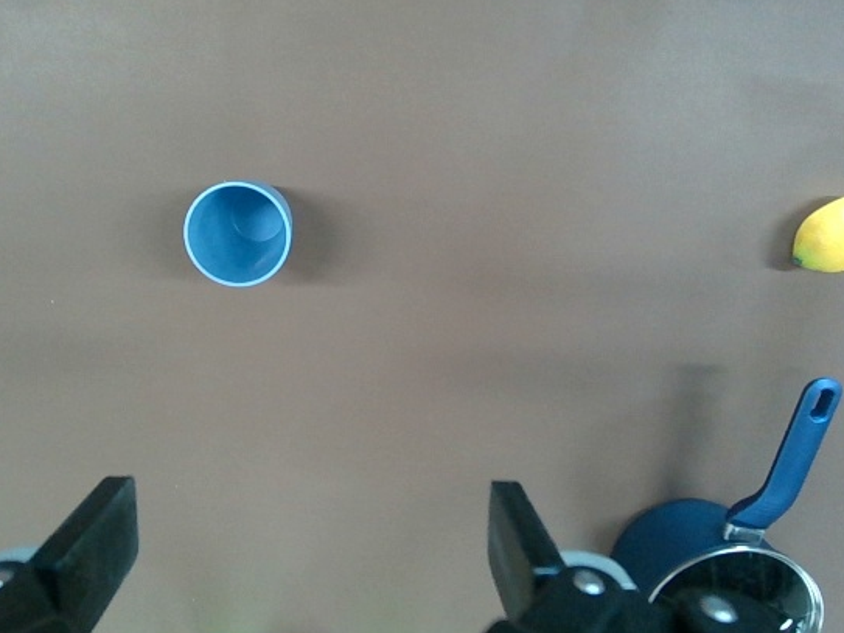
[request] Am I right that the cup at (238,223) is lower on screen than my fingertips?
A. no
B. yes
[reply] A
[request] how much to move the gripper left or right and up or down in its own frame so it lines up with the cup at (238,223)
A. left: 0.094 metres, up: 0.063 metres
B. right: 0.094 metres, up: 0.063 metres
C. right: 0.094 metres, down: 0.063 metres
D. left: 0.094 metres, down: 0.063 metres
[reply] A
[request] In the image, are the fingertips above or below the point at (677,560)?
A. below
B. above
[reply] B
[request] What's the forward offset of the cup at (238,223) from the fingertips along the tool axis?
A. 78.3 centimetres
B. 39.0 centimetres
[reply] B
